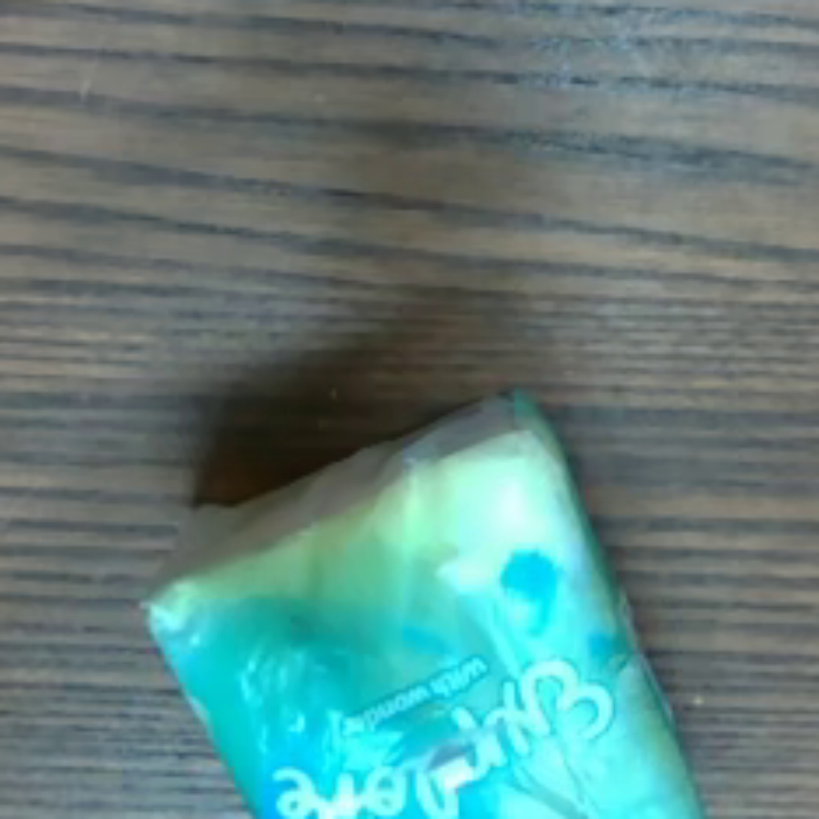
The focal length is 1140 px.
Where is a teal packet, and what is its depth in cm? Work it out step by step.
Location: (386, 607)
Endpoints: (248, 803), (634, 647)
Size in pixels = √((634 - 248)² + (803 - 647)²) = 416 px
Real size ≈ 4.8 cm
Distance from the camera = focal length · real size / size in pixels = 1140 · 4.8 / 416 = 13.2 cm
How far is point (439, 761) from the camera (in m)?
0.13
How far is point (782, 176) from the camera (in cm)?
14.8
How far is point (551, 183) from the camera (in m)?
0.15
